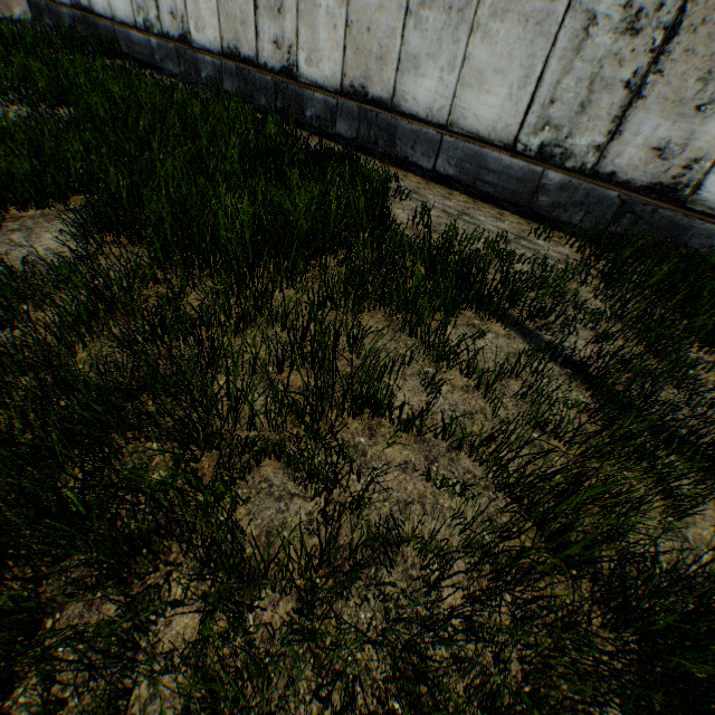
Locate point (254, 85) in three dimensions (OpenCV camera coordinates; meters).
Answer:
(-2.38, -6.27, 8.24)

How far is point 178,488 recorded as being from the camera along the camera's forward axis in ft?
6.55

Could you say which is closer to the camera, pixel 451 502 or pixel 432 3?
pixel 451 502

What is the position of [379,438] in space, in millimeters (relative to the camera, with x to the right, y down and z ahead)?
(163, 604, 2668)

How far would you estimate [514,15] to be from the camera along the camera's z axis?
16.2 feet

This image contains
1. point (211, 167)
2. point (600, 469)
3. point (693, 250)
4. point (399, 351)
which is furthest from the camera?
point (693, 250)

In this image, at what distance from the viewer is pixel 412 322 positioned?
3354mm

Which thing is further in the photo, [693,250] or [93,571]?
[693,250]

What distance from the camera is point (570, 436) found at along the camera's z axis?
2.69m

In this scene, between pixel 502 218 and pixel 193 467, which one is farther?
pixel 502 218

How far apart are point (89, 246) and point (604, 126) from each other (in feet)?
22.0

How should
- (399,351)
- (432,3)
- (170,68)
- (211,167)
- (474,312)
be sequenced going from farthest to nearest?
1. (170,68)
2. (432,3)
3. (211,167)
4. (474,312)
5. (399,351)

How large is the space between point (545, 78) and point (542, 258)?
2575 millimetres

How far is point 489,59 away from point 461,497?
6.30 metres

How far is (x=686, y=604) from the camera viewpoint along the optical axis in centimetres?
196

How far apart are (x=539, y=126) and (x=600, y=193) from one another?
1.36 m

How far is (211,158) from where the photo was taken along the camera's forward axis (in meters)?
5.04

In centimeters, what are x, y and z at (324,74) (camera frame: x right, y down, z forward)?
(-65, -561, 708)

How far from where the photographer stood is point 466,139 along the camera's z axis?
6.06m

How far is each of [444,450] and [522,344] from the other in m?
1.68

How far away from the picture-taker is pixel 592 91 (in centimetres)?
482

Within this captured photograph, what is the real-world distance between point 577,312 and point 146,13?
41.8 feet

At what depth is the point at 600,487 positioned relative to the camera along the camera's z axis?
6.47 feet
